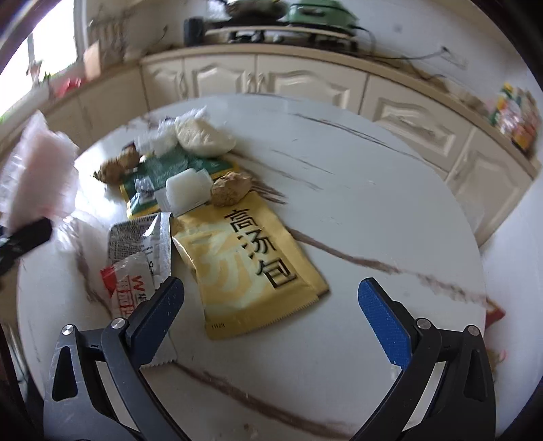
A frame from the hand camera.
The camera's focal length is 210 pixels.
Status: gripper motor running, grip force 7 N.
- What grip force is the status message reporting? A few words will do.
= A grip force of 7 N
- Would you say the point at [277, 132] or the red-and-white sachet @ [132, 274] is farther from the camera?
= point at [277, 132]
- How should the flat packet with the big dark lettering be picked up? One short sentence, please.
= Grip it gently by its edges so it doesn't tear.
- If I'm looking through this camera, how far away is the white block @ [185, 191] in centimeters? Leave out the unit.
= 16.1
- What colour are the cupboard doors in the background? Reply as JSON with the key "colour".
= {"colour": "white"}
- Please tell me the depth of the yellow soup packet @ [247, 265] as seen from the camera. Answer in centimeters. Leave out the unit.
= 13.5
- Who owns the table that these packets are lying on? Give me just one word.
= Unknown
